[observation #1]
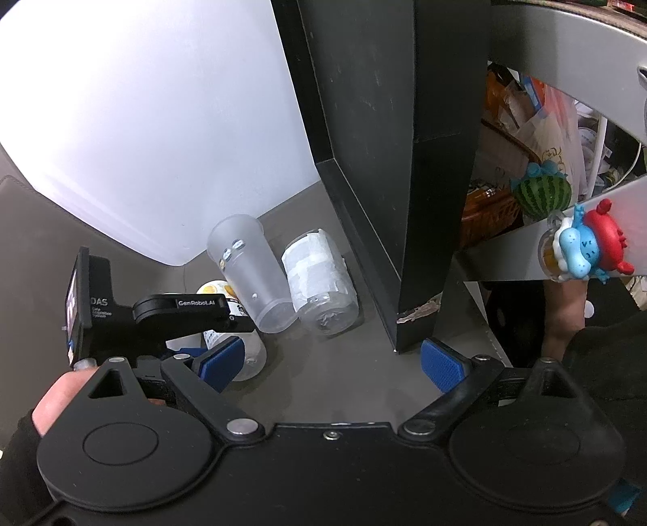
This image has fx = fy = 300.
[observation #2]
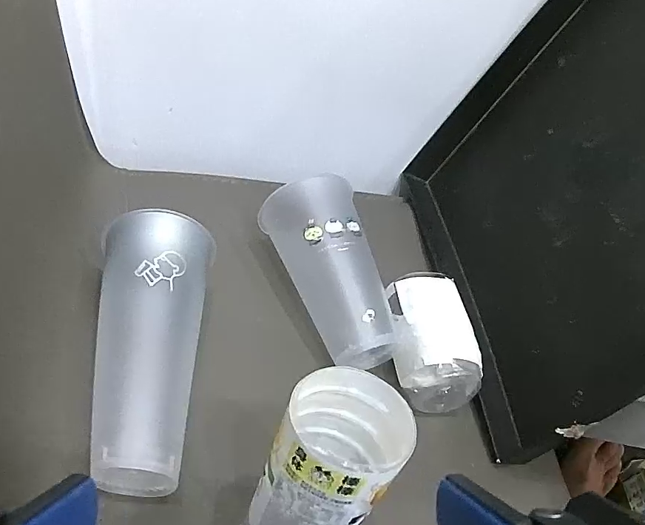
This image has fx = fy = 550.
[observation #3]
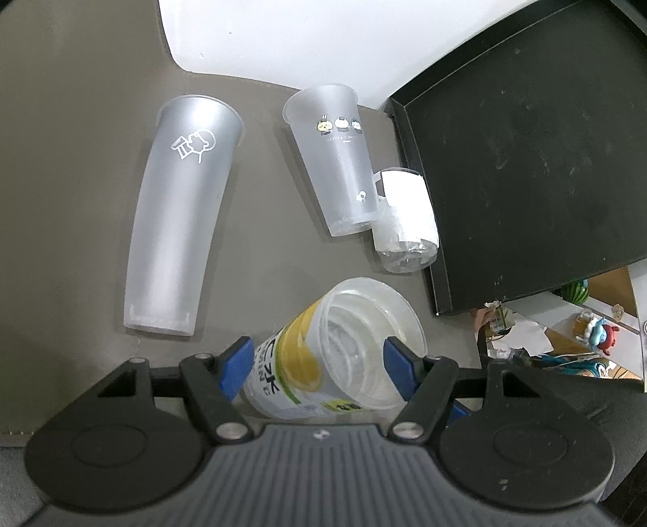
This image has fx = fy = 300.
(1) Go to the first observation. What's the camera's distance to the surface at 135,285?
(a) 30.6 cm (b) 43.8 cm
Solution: (b)
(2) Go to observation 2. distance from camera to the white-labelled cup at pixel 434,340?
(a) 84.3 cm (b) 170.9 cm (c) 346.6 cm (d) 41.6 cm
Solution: (d)
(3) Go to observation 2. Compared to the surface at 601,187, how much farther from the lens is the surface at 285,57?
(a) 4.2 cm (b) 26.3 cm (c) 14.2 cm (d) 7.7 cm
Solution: (d)
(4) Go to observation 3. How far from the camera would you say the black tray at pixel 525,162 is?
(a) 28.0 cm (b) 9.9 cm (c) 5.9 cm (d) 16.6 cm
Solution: (a)
